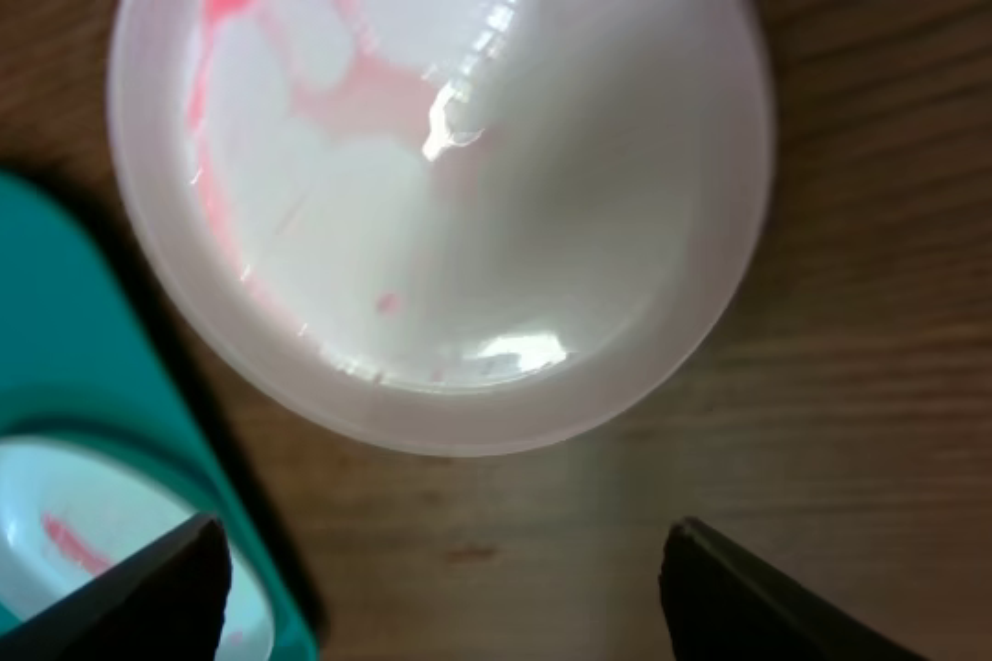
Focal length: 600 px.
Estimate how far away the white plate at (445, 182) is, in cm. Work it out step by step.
Physical size ≈ 19.6 cm
Opposite edges: (136, 227), (759, 227)
Size in the image = 759 - 136 = 623 px
Distance from the camera = focal length * physical size / size in the image = 600 * 19.6 / 623 = 18.9 cm
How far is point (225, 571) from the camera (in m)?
0.095
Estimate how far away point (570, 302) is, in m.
0.198
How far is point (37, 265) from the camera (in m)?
0.237
